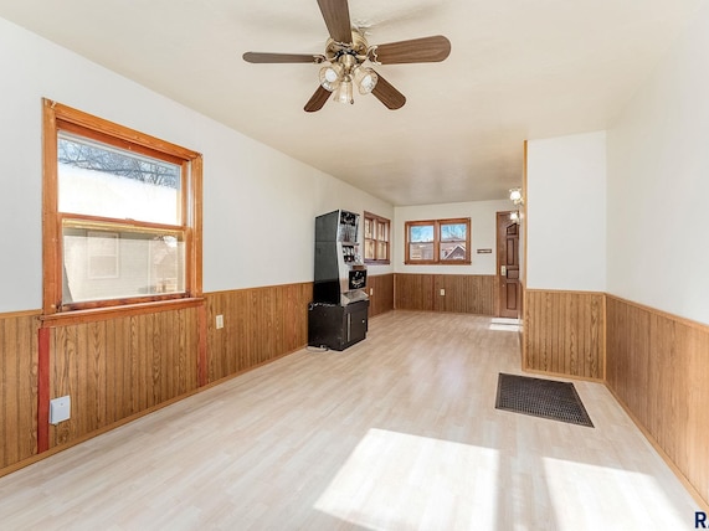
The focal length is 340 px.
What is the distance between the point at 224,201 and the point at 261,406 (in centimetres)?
194

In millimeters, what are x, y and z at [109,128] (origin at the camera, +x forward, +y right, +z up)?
(2369, -1714, 959)

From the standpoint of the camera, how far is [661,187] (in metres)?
2.17

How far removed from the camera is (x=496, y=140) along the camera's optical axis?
373 centimetres

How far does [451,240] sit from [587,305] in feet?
14.4

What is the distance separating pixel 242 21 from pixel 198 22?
25 cm

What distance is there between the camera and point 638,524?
1.53 metres

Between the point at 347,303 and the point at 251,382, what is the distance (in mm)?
1645

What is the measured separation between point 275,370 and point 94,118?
269 cm

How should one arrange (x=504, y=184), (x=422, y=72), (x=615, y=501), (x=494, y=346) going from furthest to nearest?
(x=504, y=184), (x=494, y=346), (x=422, y=72), (x=615, y=501)

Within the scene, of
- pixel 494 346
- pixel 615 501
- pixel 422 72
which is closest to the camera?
pixel 615 501

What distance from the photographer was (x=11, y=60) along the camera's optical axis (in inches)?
75.4

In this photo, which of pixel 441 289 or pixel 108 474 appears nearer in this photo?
pixel 108 474

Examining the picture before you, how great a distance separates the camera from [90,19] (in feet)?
6.13

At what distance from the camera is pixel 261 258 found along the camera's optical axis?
385 centimetres

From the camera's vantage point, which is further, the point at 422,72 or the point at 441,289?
the point at 441,289

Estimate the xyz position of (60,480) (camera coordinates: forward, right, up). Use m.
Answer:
(1.83, -1.59, -1.17)

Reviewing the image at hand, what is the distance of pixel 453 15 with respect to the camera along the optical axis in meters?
1.82

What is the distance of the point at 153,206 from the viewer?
2797 millimetres

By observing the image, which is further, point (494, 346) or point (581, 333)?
point (494, 346)

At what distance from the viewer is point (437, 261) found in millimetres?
7813

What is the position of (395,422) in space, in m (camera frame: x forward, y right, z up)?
(2.50, 0.30, -1.15)

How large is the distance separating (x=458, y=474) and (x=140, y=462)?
6.04 ft
